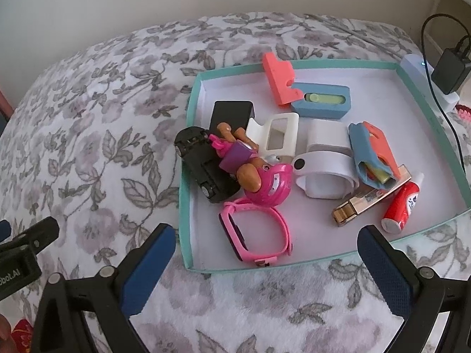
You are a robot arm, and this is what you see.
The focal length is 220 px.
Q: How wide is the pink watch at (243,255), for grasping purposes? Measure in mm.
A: 48
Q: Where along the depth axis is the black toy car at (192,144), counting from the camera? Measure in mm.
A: 187
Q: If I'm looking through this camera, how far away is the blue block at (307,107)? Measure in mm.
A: 232
